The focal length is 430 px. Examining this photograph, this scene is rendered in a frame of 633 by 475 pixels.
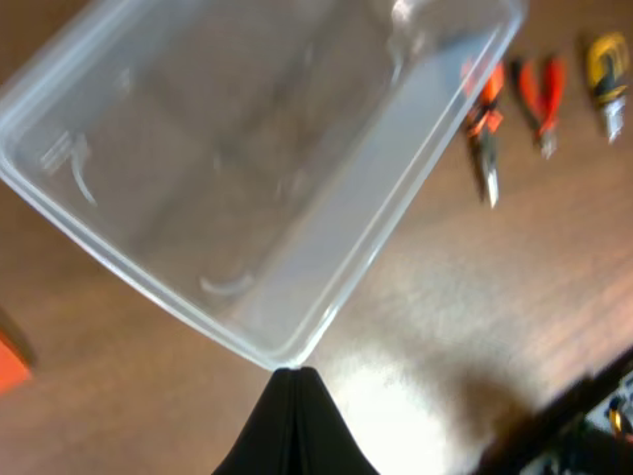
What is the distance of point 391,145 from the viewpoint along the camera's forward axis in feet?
1.266

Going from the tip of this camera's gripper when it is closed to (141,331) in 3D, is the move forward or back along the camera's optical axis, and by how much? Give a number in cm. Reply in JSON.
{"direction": "forward", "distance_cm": 19.0}

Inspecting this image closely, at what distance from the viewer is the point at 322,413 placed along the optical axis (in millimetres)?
70

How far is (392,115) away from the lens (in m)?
0.387

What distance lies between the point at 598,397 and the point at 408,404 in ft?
0.883

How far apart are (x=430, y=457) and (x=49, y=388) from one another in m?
0.331

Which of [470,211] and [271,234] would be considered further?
[470,211]

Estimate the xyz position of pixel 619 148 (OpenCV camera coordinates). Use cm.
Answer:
(38.8, -11.4, 56.1)

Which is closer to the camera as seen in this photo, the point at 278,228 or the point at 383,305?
the point at 278,228

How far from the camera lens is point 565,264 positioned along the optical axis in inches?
19.88

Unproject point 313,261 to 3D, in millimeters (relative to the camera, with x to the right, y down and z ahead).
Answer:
(-3, 20, 349)

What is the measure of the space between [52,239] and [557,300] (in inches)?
19.83

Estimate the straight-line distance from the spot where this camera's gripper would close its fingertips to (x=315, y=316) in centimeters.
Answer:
25.2

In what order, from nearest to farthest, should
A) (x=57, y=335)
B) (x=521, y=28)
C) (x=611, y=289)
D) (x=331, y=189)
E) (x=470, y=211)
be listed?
(x=57, y=335), (x=331, y=189), (x=470, y=211), (x=521, y=28), (x=611, y=289)

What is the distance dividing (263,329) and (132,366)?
3.76 inches

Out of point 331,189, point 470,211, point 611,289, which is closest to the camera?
point 331,189

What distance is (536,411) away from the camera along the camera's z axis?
47.8cm

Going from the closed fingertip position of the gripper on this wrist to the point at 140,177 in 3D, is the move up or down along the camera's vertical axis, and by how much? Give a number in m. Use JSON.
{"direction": "up", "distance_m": 0.075}

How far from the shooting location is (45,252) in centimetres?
25.9

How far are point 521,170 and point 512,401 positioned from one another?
0.810ft

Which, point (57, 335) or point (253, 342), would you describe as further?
point (253, 342)

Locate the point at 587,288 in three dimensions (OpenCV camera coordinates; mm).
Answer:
(326, 61, 525)

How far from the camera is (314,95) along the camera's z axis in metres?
0.350

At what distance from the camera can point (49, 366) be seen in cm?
25.9

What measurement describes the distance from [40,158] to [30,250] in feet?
0.186

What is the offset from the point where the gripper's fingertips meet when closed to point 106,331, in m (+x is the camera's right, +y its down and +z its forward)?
(-0.134, 0.028, 0.180)

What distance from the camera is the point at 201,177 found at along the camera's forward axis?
305mm
